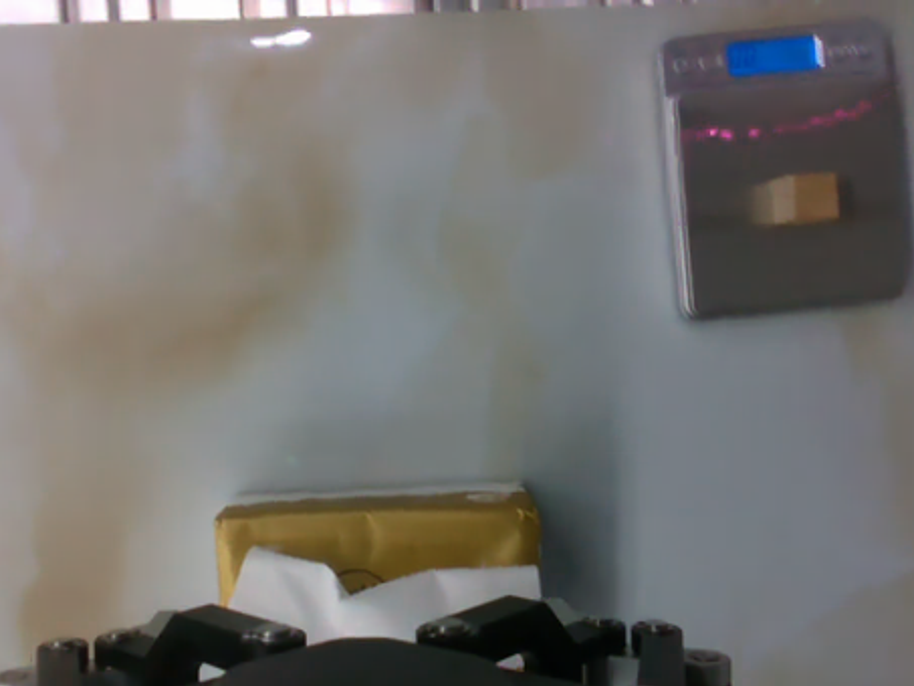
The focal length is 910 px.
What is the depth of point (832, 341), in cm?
41.4
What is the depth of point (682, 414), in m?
0.410
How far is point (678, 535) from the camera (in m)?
0.410
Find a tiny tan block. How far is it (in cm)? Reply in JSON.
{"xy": [795, 200], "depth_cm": 40.1}
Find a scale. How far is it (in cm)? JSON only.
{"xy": [781, 111], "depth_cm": 40.4}
